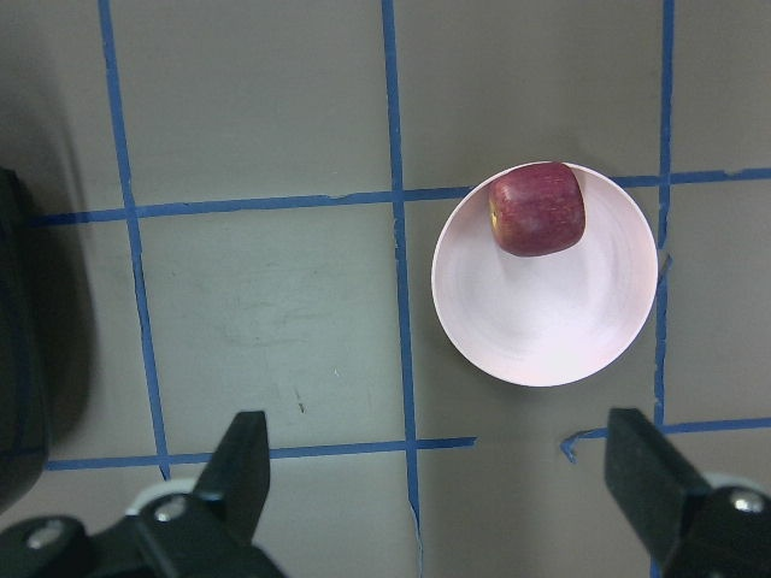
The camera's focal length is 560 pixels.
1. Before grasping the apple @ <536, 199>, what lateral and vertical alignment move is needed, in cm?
right 9.0, then up 4.8
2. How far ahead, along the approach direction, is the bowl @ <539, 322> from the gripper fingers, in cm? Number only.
35.7
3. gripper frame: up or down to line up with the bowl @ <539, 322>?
down
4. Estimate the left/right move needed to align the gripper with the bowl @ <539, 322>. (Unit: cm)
right 11.3
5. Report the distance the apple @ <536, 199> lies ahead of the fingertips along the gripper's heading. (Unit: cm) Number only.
29.0
